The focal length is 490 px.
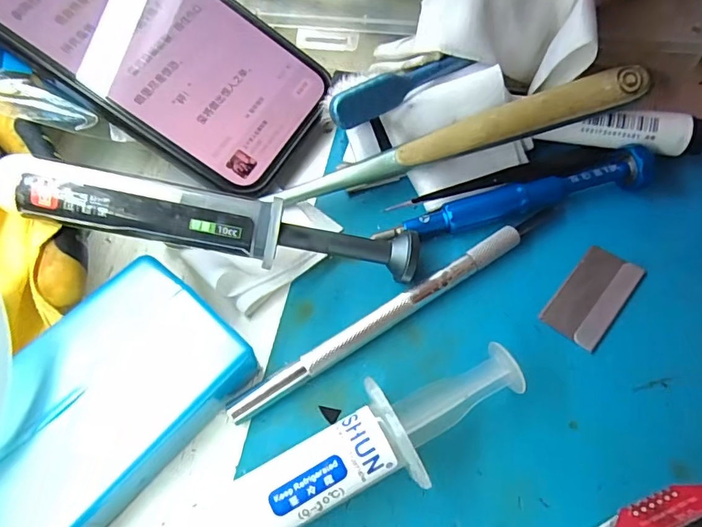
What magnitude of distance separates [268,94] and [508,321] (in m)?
0.127

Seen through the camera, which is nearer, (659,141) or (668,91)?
(659,141)

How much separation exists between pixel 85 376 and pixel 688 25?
24.9 centimetres

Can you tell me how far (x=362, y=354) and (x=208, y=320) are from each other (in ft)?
0.161

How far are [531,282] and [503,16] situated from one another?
97mm

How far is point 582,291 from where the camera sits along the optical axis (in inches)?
6.45

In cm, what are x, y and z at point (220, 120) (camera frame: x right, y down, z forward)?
(-5.0, -5.4, 18.7)

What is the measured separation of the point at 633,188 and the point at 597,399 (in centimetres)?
8.3

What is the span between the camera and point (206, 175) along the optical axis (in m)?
0.181

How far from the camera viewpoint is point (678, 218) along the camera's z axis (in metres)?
0.175

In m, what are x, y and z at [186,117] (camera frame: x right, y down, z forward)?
(-0.061, -0.054, 0.184)

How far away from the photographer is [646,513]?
0.110 m

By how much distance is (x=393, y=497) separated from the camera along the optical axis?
0.444ft

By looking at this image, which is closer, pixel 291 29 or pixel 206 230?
pixel 206 230

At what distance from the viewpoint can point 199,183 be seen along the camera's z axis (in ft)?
0.596

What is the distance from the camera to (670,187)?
179 millimetres

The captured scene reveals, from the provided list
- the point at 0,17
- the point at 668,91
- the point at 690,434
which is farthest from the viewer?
the point at 668,91

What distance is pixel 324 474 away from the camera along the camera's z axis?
0.396 feet

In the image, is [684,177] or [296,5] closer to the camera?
[684,177]

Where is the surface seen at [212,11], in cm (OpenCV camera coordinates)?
(-5.6, -10.2, 19.9)

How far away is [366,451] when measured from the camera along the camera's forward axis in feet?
0.401

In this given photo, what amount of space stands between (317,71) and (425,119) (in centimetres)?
5.8

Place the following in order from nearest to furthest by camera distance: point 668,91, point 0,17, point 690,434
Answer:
point 690,434 → point 0,17 → point 668,91
